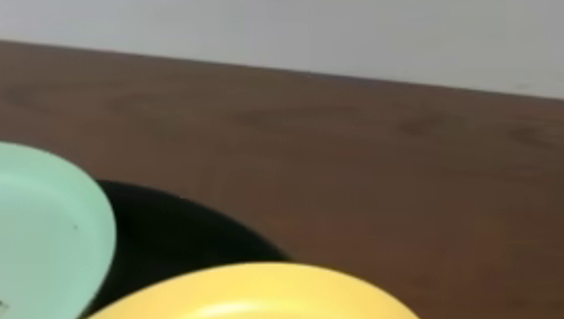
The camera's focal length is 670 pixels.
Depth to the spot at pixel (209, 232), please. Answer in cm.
38.2 centimetres
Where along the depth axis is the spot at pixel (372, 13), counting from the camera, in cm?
57.1 centimetres
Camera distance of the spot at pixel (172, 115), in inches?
21.1 inches
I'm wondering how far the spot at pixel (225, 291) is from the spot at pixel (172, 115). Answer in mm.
245 millimetres
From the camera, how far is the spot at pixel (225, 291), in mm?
317 millimetres
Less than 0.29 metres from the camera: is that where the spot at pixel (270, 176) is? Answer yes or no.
no
